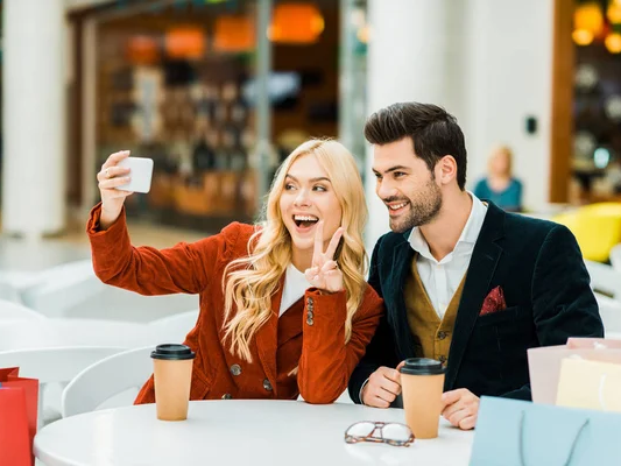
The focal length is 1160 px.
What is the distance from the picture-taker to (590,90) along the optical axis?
39.1 feet

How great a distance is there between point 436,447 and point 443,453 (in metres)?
0.04

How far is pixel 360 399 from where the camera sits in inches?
103

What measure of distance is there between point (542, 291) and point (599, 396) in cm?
79

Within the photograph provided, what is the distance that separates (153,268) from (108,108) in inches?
709

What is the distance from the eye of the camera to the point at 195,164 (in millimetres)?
17539

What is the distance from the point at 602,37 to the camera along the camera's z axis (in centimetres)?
1177

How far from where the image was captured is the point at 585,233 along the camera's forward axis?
896 centimetres

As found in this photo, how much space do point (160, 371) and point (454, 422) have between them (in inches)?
23.2

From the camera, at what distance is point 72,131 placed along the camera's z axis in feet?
68.9

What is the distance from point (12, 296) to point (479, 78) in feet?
21.6

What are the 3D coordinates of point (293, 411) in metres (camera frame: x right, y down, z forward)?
(-0.04, 0.37, 2.39)

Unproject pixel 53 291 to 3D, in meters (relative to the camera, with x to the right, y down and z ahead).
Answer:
(-1.12, 0.26, 5.02)

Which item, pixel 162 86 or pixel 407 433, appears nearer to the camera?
pixel 407 433

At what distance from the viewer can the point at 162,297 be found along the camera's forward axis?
31.7 feet

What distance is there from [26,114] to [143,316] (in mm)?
8093

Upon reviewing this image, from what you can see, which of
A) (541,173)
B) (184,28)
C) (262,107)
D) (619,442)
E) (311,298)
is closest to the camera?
(619,442)

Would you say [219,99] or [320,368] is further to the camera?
[219,99]

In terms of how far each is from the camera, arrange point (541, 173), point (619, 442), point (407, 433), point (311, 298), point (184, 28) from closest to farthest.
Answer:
point (619, 442)
point (407, 433)
point (311, 298)
point (541, 173)
point (184, 28)

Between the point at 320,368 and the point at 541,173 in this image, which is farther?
the point at 541,173

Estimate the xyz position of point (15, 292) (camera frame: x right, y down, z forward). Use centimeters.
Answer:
(-134, 27, 525)

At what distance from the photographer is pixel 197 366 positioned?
2862mm

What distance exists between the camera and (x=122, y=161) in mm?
2457
